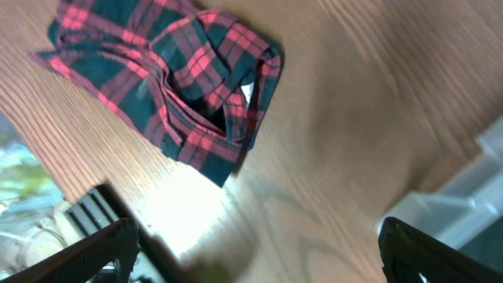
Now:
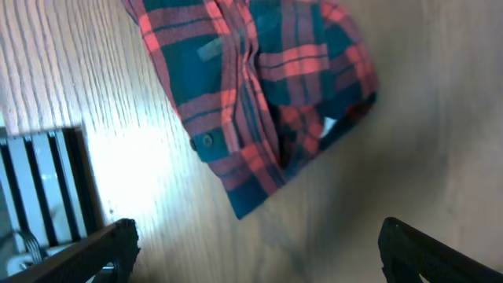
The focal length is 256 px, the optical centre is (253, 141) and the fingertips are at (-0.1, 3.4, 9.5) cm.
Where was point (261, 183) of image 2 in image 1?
[218, 154]
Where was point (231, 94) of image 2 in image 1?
[163, 109]
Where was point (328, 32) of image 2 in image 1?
[209, 32]
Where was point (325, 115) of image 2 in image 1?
[238, 85]
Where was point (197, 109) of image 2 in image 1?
[151, 129]
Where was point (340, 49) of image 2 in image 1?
[222, 37]
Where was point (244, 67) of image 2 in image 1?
[163, 88]
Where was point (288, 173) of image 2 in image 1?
[230, 138]
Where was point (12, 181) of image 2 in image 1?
[83, 231]
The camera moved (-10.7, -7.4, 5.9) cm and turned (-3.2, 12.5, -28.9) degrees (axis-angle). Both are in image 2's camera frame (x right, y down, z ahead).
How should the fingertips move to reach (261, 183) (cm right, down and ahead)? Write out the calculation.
In image 1: (218, 154)
Lens distortion: small
Corrected for the turn = (218, 154) rotated by (3.2, -12.5, 28.9) degrees = (162, 107)
Disparity in x = 162 − 261 = -99 px
Pixels from centre = 162 − 253 = -91 px
Depth = (focal length × move right − pixels from centre × move ahead) / disparity = (256 × (-10.7) − (-91) × 5.9) / (-99) = (-2739.2 − (-536.9)) / (-99) = -2202.3 / (-99) = 22.2 cm
Right of the camera = (x − centre x) × depth / focal length = (261 − 253) × 22.2 / 256 = 0.7 cm
Down from the camera = (y − centre y) × depth / focal length = (183 − 141) × 22.2 / 256 = 3.6 cm
From the fingertips = (right, down, depth) − fingertips = (0.7, 3.6, 22.2) − (-0.1, 3.4, 9.5) = (0.8, 0.2, 12.7) cm
Between the fingers? no
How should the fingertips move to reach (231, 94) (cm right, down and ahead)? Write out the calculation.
In image 1: (163, 109)
Lens distortion: small
Corrected for the turn = (163, 109) rotated by (3.2, -12.5, 28.9) degrees = (130, 32)
Disparity in x = 130 − 231 = -101 px
Pixels from centre = 130 − 253 = -123 px
Depth = (focal length × move right − pixels from centre × move ahead) / disparity = (256 × (-10.7) − (-123) × 5.9) / (-101) = (-2739.2 − (-725.7)) / (-101) = -2013.5 / (-101) = 19.9 cm
Right of the camera = (x − centre x) × depth / focal length = (231 − 253) × 19.9 / 256 = -1.7 cm
Down from the camera = (y − centre y) × depth / focal length = (94 − 141) × 19.9 / 256 = -3.7 cm
From the fingertips = (right, down, depth) − fingertips = (-1.7, -3.7, 19.9) − (-0.1, 3.4, 9.5) = (-1.6, -7.1, 10.4) cm
Between the fingers? no
